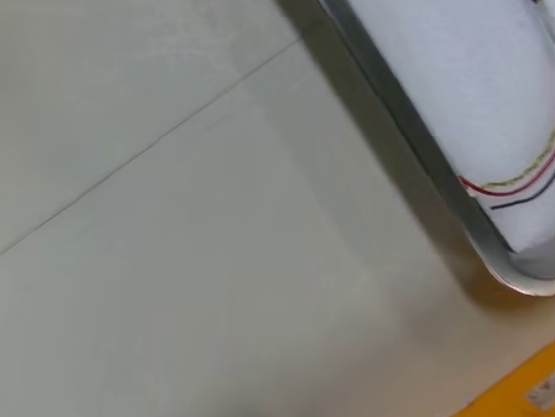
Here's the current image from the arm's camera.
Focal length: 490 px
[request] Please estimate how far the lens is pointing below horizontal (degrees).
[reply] 83 deg.
